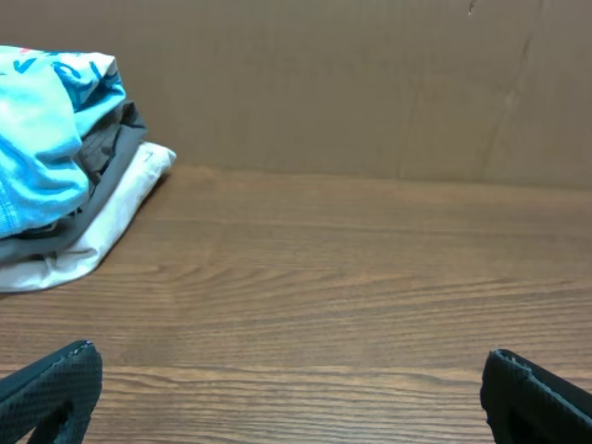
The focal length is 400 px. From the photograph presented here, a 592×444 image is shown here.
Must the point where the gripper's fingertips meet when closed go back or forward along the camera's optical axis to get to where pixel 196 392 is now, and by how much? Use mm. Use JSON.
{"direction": "forward", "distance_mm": 180}

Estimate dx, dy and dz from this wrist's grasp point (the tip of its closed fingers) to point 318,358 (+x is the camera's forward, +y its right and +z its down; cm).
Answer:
(21.7, 1.9, 7.3)

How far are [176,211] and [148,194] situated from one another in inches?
2.34

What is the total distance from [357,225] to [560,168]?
1.357 ft

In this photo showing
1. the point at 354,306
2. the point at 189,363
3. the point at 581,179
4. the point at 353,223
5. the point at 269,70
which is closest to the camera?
the point at 189,363

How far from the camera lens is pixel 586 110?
2.023 feet

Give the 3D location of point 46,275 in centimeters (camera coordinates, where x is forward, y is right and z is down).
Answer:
(34.7, -21.8, 4.7)

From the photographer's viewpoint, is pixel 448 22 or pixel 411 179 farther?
pixel 411 179

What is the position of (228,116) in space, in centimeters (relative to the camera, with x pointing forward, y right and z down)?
(57.5, -9.7, -15.1)

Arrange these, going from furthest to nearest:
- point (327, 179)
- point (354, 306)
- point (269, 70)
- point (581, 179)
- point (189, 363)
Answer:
1. point (581, 179)
2. point (327, 179)
3. point (269, 70)
4. point (354, 306)
5. point (189, 363)

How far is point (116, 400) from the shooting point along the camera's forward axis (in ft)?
0.871

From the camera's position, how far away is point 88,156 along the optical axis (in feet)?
1.214

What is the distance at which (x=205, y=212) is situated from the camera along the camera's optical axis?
1.614 ft

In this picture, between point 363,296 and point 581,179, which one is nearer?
point 363,296

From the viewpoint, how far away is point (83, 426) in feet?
0.289

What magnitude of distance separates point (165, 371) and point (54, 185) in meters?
0.167

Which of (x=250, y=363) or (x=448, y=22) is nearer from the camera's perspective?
(x=250, y=363)

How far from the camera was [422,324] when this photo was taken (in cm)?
35.6

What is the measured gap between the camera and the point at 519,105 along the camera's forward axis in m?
0.602

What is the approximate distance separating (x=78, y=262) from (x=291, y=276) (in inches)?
7.82

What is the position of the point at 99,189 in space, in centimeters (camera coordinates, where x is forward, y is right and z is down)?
(38.8, -19.1, -3.2)

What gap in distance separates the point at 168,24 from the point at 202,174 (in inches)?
7.93

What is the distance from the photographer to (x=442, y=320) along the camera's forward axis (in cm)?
36.5

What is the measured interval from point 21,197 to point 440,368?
1.143 feet

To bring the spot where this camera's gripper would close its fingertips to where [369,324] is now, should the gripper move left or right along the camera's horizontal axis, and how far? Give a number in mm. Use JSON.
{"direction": "right", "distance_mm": 65}

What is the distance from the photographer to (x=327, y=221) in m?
0.503

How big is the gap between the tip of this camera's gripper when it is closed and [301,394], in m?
0.208
